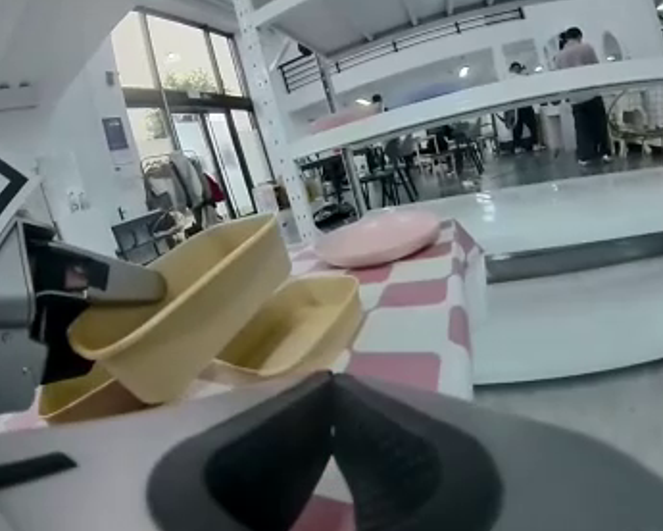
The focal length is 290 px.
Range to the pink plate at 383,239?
Roughly 55.9 centimeters
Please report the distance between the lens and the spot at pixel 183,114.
Roughly 416.9 centimeters
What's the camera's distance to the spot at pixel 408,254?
Roughly 47.6 centimeters
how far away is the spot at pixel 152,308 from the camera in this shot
Roughly 22.6 centimeters
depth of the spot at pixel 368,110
Roughly 72.2 centimeters
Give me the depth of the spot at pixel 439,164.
Roughly 397.7 centimeters
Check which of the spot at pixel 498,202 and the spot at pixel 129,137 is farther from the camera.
The spot at pixel 129,137
